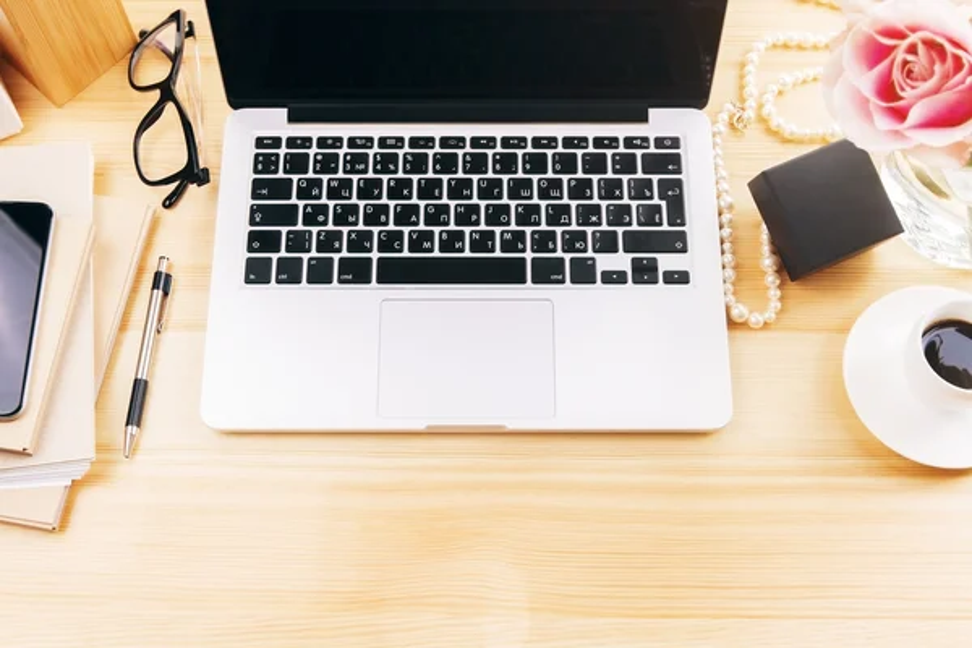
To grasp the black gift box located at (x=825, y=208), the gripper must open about 0.078 meters.
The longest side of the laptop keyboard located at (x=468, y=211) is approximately 0.269 meters.
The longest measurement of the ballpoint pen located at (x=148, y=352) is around 0.126 meters.
